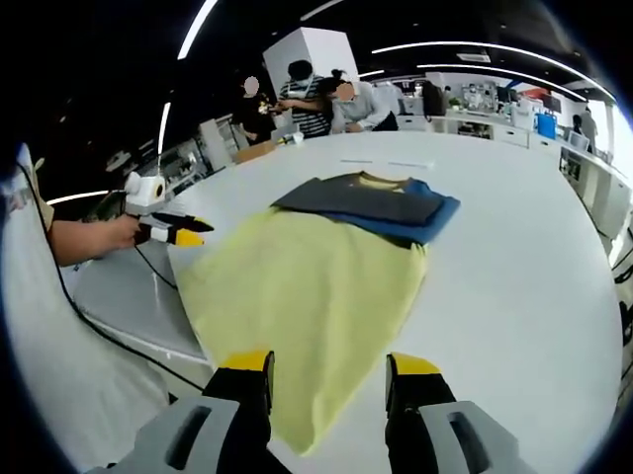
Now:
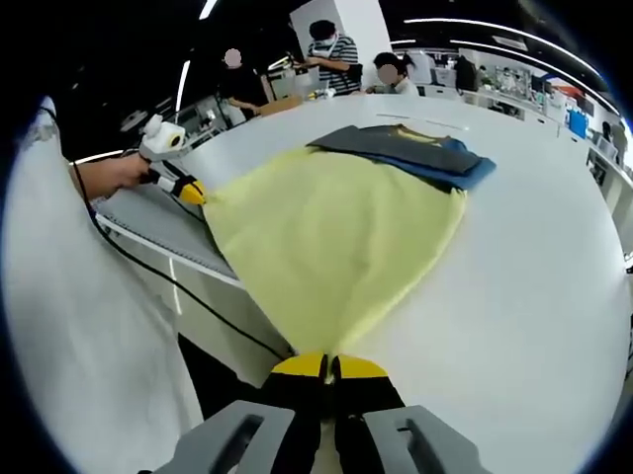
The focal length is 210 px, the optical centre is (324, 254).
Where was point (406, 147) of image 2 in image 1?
[365, 200]
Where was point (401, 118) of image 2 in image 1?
[363, 164]
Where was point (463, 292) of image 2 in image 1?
hidden
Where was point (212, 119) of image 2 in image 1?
[192, 163]
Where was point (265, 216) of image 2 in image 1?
[222, 294]
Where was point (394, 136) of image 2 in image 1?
[355, 187]
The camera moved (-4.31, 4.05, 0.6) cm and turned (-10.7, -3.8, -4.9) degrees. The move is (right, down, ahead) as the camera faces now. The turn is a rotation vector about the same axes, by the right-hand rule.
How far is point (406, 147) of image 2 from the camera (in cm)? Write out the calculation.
Match in image 1: (365, 200)
Lens distortion: too large to triangulate
Depth ≈ 29.9 cm
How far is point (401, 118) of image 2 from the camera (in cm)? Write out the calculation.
Match in image 1: (363, 164)
Lens distortion: too large to triangulate
Depth ≈ 47.3 cm
